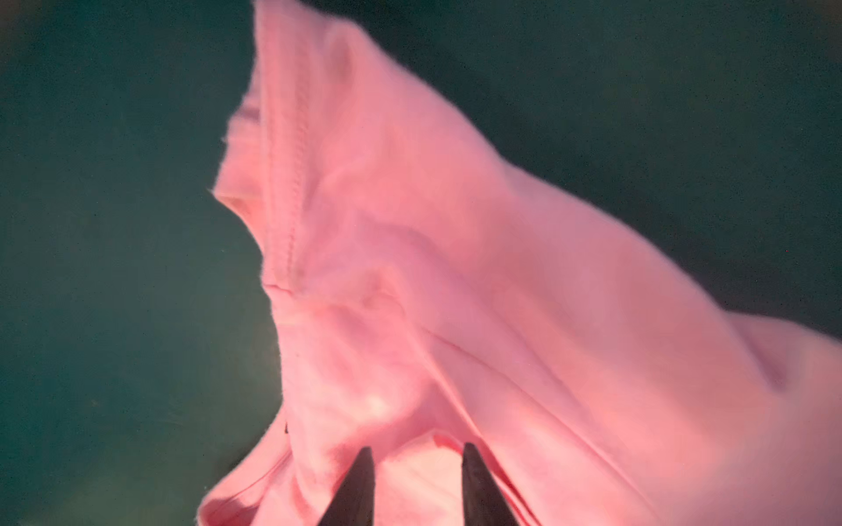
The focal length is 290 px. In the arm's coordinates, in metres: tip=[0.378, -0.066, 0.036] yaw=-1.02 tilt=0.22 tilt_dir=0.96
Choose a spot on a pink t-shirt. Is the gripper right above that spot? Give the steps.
Pink t-shirt: pixel (478, 314)
Spot straight below the gripper: (418, 403)
Gap right in the picture ~ 0.021 m
Gap up in the picture ~ 0.032 m
Picture right, in the arm's axes = (cos(yaw), sin(yaw)) = (cos(-1.02), sin(-1.02)) = (0.523, -0.852)
Picture up, in the arm's axes = (-sin(yaw), cos(yaw)) = (0.852, 0.523)
Move = gap right * picture right + gap up * picture up = 0.021 * (0.523, -0.852) + 0.032 * (0.852, 0.523) = (0.038, -0.001) m
New position = tip + move = (0.378, -0.066) + (0.038, -0.001) = (0.416, -0.067) m
Distance to move = sqrt(0.038**2 + (-0.001)**2) = 0.038 m
Lined up (within 0.02 m)? 0.038 >= 0.02, so no
